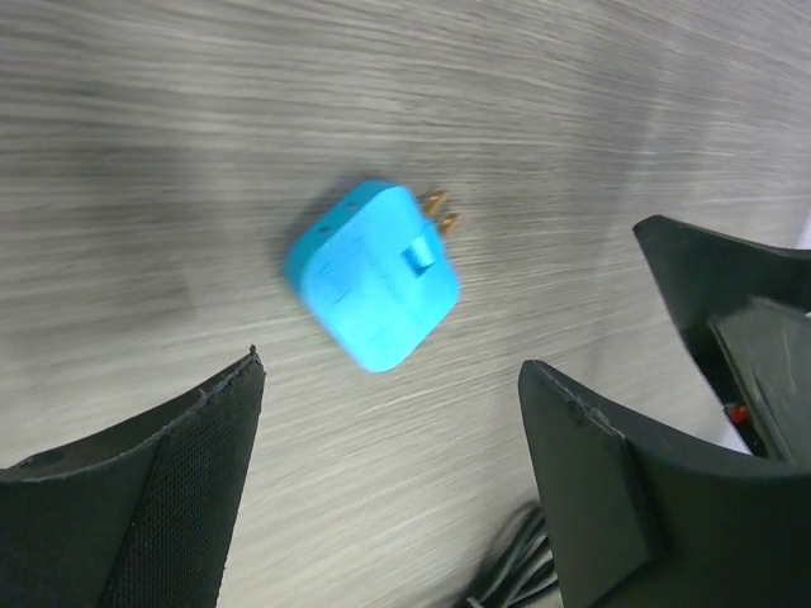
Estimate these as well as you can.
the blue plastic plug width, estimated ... 5.8 centimetres
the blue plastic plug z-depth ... 18.1 centimetres
